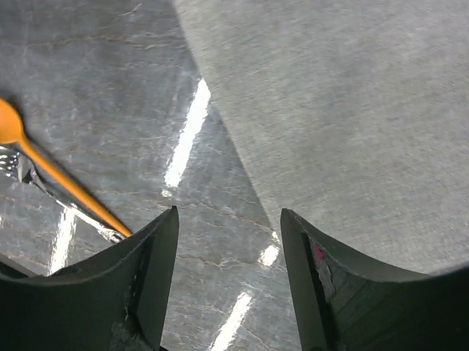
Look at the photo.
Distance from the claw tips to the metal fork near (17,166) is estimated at 22.4 cm.
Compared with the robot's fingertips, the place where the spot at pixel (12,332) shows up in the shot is lower.
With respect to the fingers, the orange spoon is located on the left.
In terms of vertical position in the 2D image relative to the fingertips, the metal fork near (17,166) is further up.
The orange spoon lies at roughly 24.2 cm from the camera.
